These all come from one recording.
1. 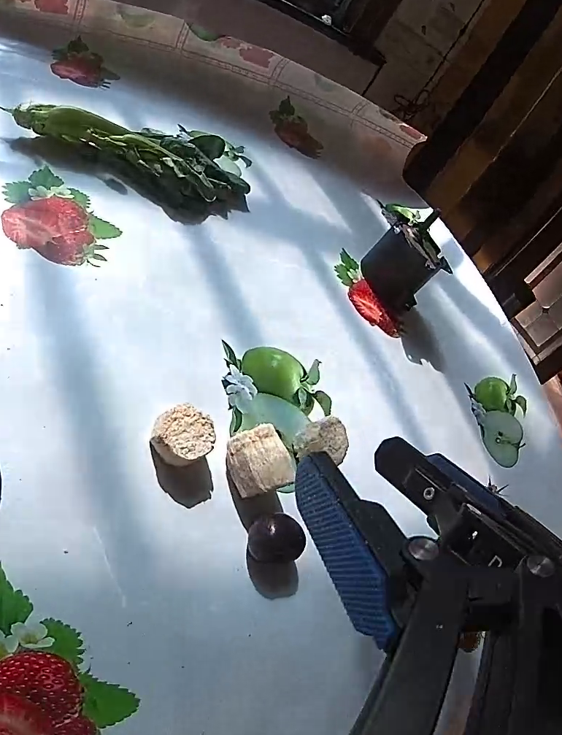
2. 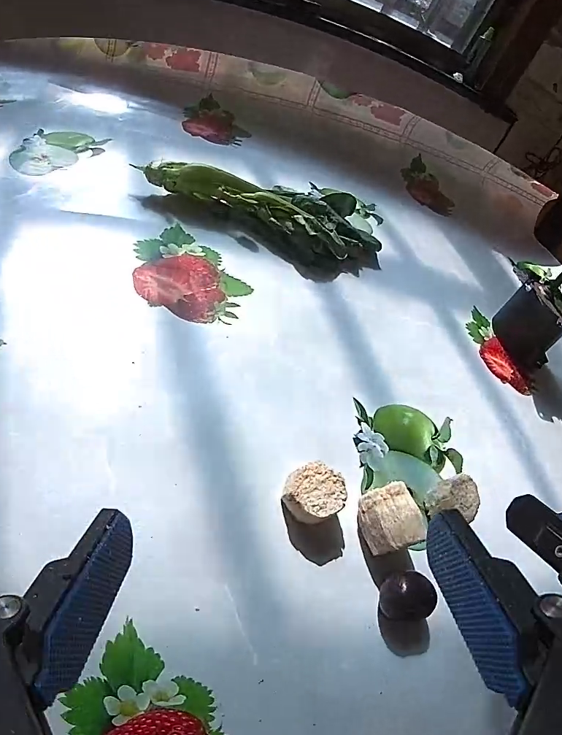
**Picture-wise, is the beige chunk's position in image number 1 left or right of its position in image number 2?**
Left.

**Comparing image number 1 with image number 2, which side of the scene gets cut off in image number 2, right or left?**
Right.

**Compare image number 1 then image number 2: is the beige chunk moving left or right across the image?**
Right.

